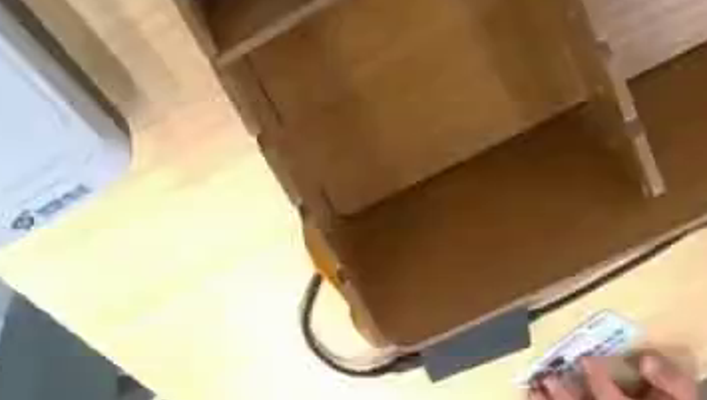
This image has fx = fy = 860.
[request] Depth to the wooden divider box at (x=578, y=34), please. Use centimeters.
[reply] 26.8 cm
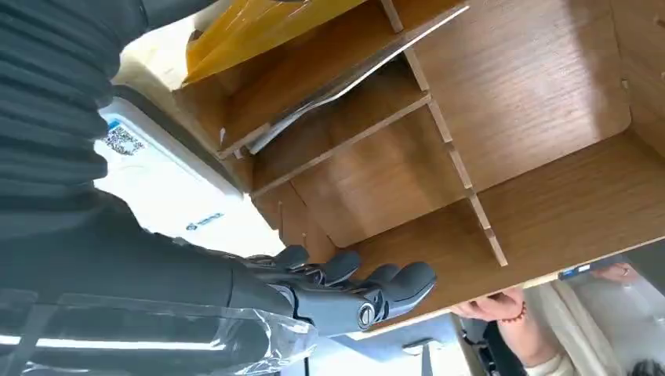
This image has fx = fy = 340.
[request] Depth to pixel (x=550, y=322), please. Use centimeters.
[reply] 69.9 cm
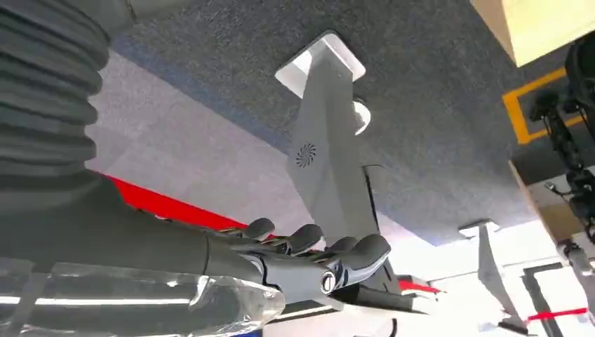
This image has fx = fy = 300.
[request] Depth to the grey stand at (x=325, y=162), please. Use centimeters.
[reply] 97.7 cm
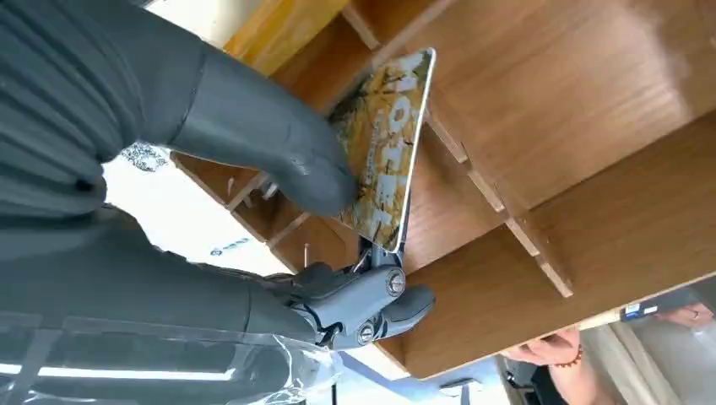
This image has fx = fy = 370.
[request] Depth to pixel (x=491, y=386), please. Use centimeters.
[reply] 348.4 cm
